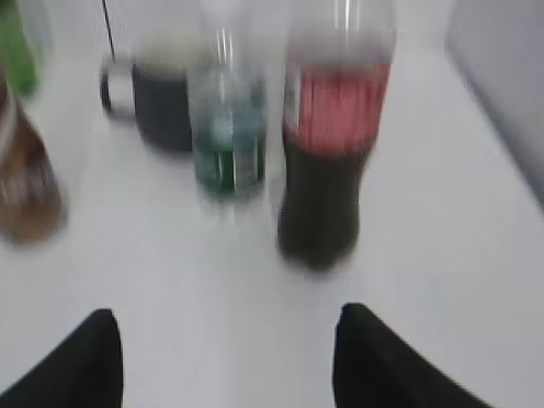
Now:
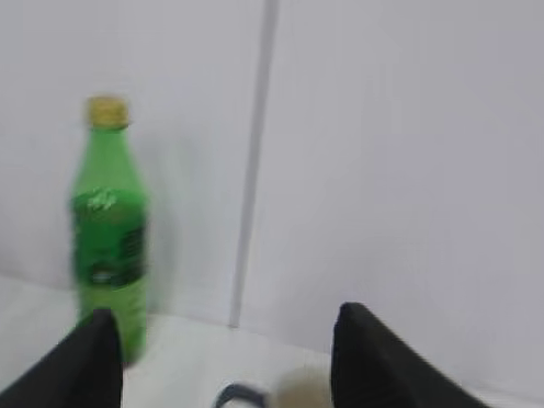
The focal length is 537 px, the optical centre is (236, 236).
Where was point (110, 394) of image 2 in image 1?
on the gripper
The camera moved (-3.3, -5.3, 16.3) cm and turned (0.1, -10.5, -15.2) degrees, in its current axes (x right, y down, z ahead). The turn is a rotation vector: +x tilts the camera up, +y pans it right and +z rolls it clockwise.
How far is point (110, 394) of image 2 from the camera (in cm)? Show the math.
Same point in image 1: it moves with the camera, so can't triangulate
Depth by eye ~ 10.9 cm
